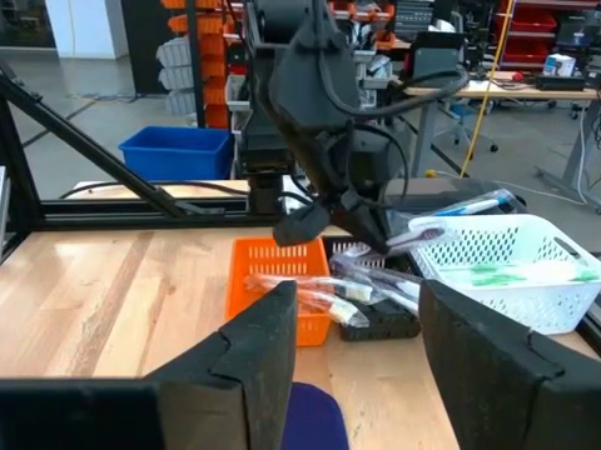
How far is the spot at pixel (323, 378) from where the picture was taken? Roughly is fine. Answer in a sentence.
The estimated depth of the spot at pixel (323, 378) from the camera is 40cm.
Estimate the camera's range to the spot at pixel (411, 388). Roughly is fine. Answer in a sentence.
The camera depth at the spot at pixel (411, 388) is 39cm.
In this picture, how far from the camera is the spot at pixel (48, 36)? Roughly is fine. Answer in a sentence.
The spot at pixel (48, 36) sits 489cm from the camera.
